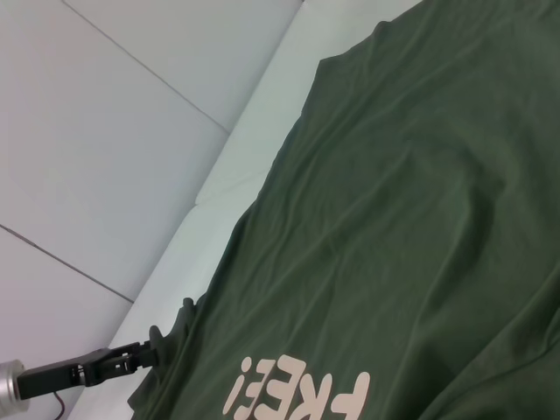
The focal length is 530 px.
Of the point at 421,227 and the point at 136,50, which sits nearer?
the point at 421,227

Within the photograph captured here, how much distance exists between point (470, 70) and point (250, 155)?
466 millimetres

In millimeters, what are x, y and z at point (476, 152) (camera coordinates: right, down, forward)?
(137, -43, 381)

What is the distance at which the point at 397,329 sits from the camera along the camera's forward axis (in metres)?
0.34

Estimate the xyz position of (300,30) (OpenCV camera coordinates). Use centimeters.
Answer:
(3.1, -37.3, 108.6)

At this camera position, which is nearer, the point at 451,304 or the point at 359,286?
the point at 451,304

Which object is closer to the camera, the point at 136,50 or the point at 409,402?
the point at 409,402

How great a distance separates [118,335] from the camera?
896 mm

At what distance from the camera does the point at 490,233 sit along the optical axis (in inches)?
12.75

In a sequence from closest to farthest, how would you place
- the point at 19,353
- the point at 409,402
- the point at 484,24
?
the point at 409,402 → the point at 484,24 → the point at 19,353

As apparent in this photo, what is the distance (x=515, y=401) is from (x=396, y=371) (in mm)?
89

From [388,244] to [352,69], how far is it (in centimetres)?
35.1

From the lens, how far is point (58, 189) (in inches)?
35.32

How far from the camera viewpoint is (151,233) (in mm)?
978

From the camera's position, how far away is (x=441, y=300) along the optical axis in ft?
1.04

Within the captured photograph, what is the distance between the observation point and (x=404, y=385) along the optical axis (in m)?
0.28

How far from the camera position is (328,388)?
0.36m

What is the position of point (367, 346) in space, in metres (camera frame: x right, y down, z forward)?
(0.055, 0.089, 0.356)

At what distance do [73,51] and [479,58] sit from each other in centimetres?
73.0

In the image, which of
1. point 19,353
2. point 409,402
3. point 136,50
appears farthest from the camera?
point 136,50

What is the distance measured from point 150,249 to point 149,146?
7.57 inches

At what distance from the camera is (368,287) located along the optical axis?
39.2 centimetres

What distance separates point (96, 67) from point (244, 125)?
0.28 meters
